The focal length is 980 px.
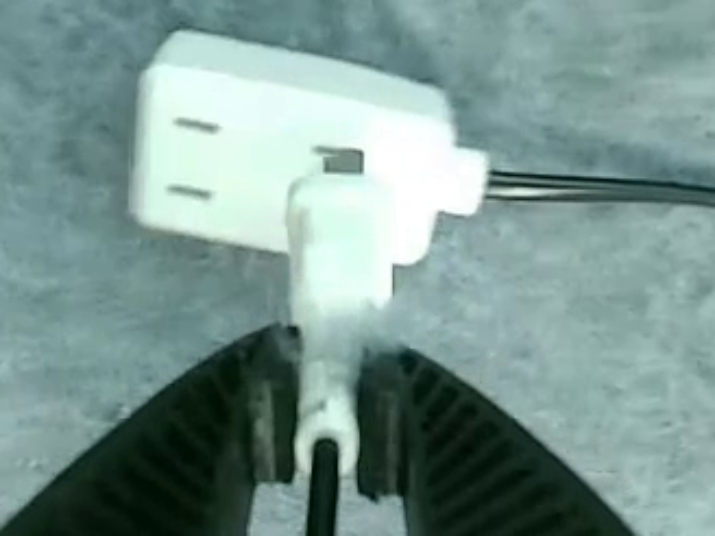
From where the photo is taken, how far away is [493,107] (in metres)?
0.167

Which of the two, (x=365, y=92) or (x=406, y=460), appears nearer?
(x=406, y=460)

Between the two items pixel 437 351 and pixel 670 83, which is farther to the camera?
pixel 437 351

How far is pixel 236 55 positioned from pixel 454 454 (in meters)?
0.076

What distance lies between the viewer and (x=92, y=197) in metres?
0.180

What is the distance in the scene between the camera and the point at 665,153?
0.559 ft

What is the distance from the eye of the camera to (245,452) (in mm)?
114

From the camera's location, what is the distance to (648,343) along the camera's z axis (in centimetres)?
19.3

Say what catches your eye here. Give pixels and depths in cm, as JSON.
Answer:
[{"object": "white plug", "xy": [338, 275], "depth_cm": 13.2}, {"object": "white outlet block", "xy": [251, 160], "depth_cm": 15.3}]

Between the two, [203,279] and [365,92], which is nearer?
[365,92]

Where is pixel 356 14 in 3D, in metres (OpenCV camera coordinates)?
(0.000, -0.042, 0.159)

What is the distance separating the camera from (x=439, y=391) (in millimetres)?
120

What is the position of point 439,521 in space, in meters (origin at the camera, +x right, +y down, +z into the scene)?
(0.008, 0.025, 0.100)

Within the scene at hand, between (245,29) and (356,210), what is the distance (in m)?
0.046

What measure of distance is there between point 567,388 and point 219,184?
86 millimetres

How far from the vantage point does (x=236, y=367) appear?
0.122 m

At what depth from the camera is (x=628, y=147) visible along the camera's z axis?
17.0 centimetres

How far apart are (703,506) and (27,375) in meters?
0.144
